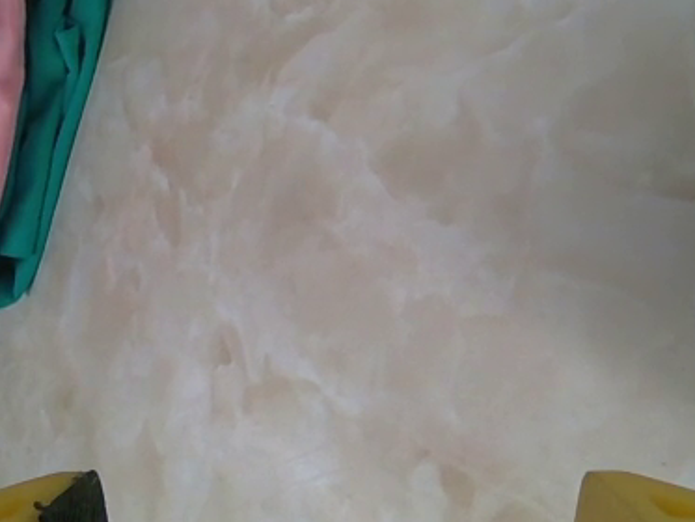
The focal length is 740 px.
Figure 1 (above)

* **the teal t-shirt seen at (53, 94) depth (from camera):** 33.6 cm
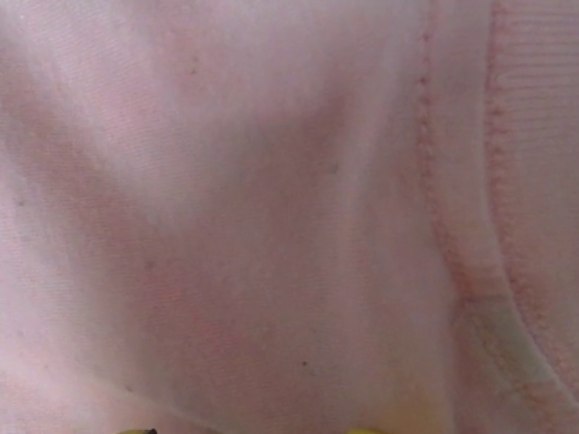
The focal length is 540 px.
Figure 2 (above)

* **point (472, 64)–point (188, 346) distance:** 7.1 cm
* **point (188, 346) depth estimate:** 10.2 cm
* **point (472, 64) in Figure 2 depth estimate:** 9.4 cm
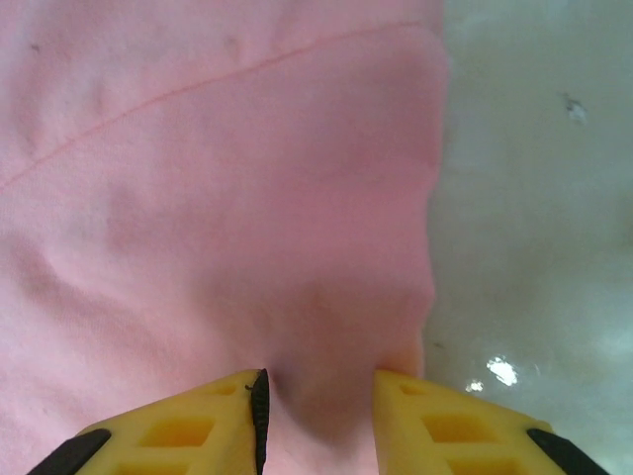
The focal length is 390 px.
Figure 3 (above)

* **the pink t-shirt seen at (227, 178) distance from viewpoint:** 9.6 cm
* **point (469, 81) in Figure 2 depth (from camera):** 9.4 cm
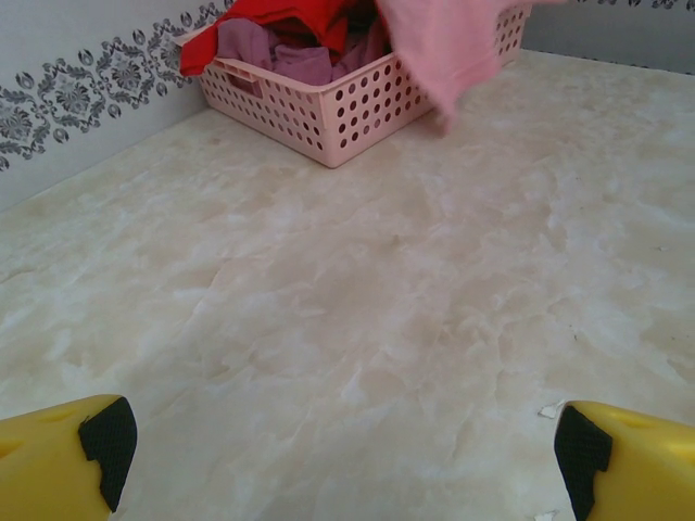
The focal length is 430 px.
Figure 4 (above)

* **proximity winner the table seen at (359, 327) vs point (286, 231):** The table seen at (359, 327)
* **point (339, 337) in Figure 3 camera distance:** 9.8 cm
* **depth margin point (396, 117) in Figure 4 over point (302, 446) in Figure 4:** 19.7 cm
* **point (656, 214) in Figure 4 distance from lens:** 30.6 cm
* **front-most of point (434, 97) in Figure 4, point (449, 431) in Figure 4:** Point (449, 431) in Figure 4
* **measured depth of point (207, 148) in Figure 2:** 10.2 cm
